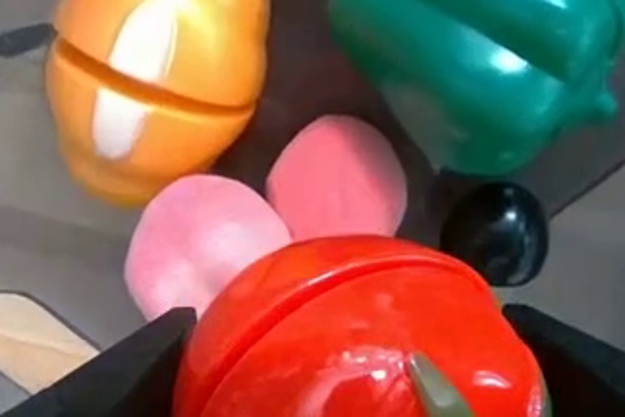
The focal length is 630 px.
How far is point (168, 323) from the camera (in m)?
0.097
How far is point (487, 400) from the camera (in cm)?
7.5
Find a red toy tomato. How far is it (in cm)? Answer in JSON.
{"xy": [365, 416], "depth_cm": 7.2}
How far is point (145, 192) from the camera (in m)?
0.133
